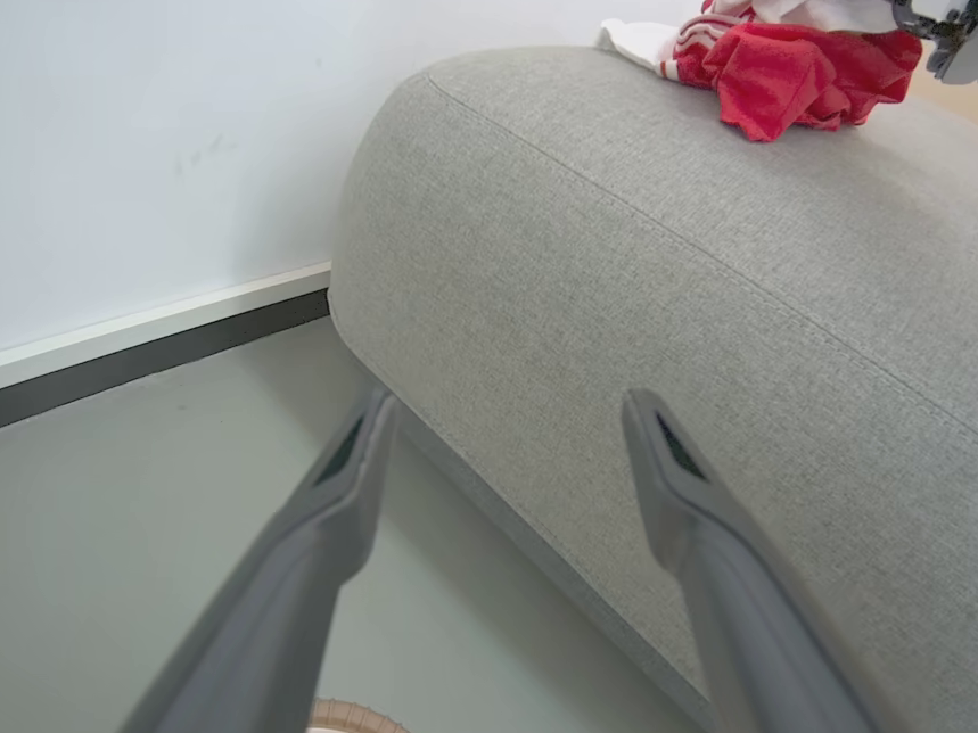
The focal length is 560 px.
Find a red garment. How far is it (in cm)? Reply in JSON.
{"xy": [799, 75], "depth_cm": 33.2}
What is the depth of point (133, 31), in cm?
36.1
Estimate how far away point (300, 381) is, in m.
0.58
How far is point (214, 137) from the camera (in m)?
0.45
